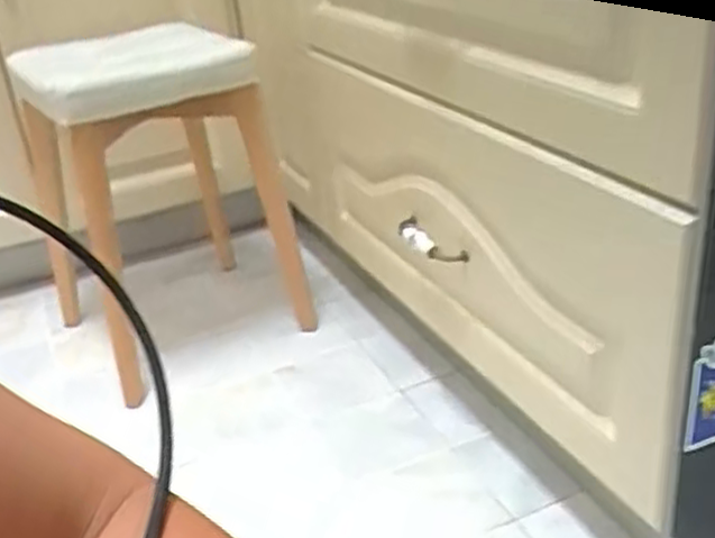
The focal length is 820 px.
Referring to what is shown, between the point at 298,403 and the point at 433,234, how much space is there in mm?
436

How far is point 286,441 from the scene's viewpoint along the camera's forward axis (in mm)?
1265

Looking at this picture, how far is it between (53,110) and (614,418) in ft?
2.762

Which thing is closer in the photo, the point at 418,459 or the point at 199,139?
the point at 418,459

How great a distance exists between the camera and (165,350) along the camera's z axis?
144.3 centimetres

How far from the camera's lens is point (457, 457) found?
1.097 metres

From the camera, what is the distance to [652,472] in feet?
2.541

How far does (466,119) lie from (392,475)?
48.9 centimetres

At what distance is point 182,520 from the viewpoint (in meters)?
0.286

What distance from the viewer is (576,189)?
753 mm

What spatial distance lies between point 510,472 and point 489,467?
0.027 meters

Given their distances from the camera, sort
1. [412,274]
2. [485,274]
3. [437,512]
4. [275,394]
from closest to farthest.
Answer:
[485,274], [437,512], [412,274], [275,394]

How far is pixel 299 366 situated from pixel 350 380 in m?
0.098

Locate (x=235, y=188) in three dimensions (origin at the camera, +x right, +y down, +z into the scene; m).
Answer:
(-0.250, -0.165, 1.682)

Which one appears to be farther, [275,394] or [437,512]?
[275,394]

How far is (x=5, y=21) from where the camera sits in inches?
54.13

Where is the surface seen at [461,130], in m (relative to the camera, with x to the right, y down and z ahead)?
(0.123, -0.163, 0.972)

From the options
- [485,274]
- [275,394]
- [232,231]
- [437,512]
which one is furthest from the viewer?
[232,231]

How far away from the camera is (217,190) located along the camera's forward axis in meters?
1.626

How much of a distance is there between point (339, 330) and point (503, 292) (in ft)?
1.665

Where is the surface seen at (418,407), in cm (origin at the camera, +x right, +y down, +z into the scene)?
(8.9, 20.3, 120.6)

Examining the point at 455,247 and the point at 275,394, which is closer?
the point at 455,247

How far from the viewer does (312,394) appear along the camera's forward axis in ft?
4.291
